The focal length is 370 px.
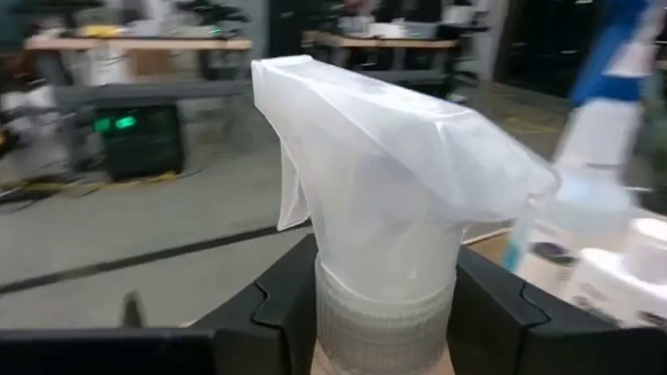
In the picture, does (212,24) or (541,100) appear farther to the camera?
(541,100)

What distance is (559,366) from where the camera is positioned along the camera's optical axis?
0.05 m

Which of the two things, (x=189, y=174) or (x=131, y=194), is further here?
(x=189, y=174)

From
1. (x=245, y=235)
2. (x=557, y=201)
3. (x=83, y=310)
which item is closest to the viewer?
(x=557, y=201)

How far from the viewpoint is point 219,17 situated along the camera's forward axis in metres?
2.95

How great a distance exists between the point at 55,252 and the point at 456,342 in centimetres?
226.3

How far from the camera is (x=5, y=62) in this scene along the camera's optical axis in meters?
2.59

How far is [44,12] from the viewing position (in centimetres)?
251.7

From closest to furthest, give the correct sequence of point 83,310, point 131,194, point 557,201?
point 557,201 → point 83,310 → point 131,194

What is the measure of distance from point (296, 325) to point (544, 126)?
182.25 inches

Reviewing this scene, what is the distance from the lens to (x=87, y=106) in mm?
2413

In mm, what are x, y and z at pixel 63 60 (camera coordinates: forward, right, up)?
(2545, -1818, 857)

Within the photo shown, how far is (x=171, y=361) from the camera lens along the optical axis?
0.116 feet

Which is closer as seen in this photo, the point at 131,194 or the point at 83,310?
the point at 83,310

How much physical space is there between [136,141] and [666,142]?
2739mm

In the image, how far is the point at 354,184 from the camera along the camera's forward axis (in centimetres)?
7.5

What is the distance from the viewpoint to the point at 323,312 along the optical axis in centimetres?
8.6

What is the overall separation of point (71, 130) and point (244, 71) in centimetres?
138.2

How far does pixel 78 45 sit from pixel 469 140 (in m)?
2.97

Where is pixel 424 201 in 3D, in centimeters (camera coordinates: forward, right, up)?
(7.0, 1.7, -0.3)

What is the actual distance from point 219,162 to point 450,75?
2492mm

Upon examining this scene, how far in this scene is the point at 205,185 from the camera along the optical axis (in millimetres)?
2592

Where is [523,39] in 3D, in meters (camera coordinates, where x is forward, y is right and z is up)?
(5.123, 2.677, 2.086)
